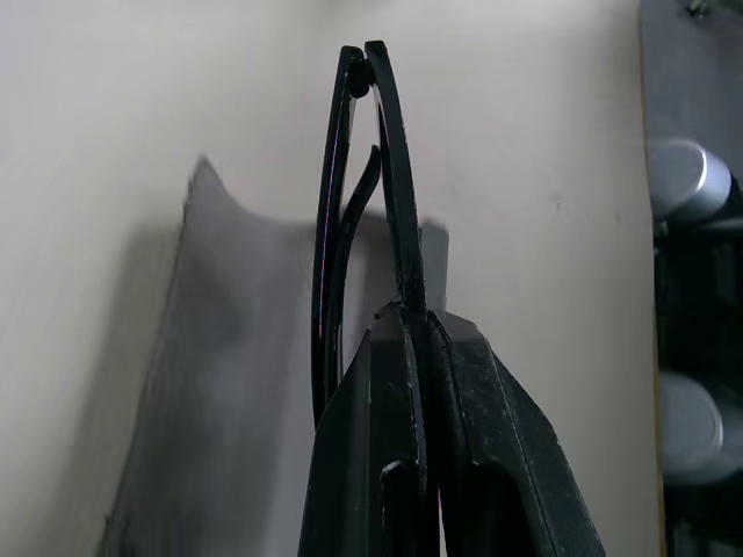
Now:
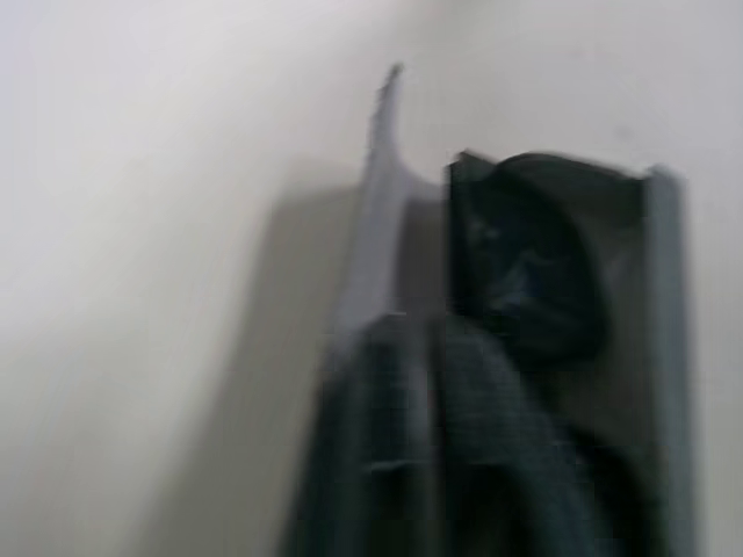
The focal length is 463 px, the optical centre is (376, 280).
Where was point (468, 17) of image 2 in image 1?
[318, 59]
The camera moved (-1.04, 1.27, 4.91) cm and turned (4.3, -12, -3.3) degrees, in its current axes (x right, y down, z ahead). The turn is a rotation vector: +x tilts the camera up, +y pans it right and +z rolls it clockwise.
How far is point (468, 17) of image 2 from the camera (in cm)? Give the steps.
Match in image 1: (318, 59)
Lens distortion: small
With the camera's turn undone = (318, 59) rotated by (-4.3, 12, 3.3) degrees = (427, 101)
Shift in y = 101 - 17 = 84 px
Pixels from centre = 101 - 280 = -179 px
Depth = (focal length * move down - pixels from centre * move ahead) / shift = (463 * 1.27 - (-179) * 4.91) / 84 = (588.01 - (-878.89)) / 84 = 1466.9 / 84 = 17.5 cm
